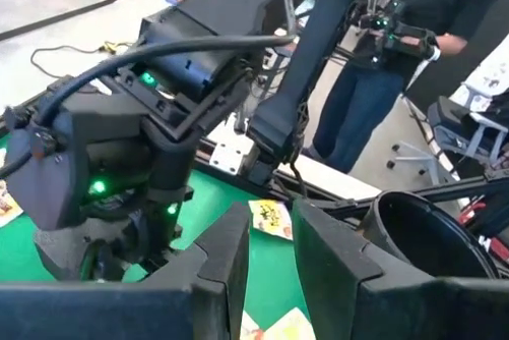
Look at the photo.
Viewed through the wrist-mounted camera, the yellow packet seen at (x=272, y=219) is displaced vertically from the gripper's boresight by 0.207m down.
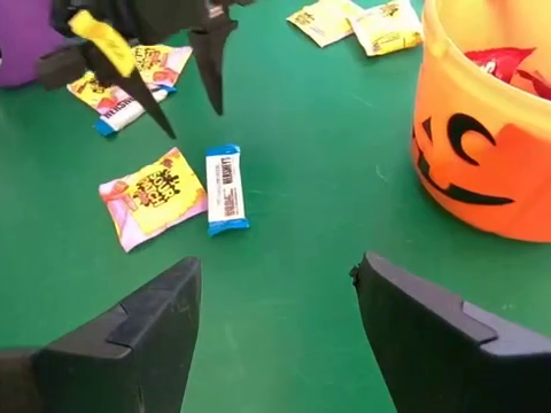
Viewed through the wrist-mounted camera, the yellow packet seen at (x=387, y=26) is displaced vertically from the gripper's boresight by 0.098m up.
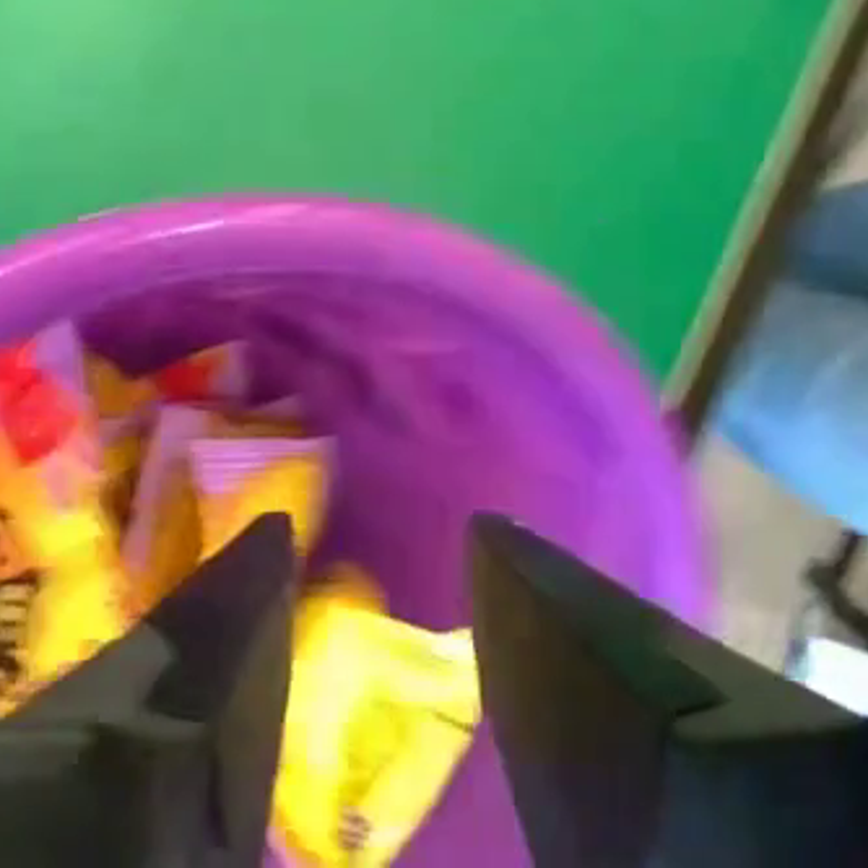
Viewed through the wrist-mounted camera, the yellow candy packet seen at (x=385, y=687) is displaced vertically from the gripper's boresight by 0.053m down.
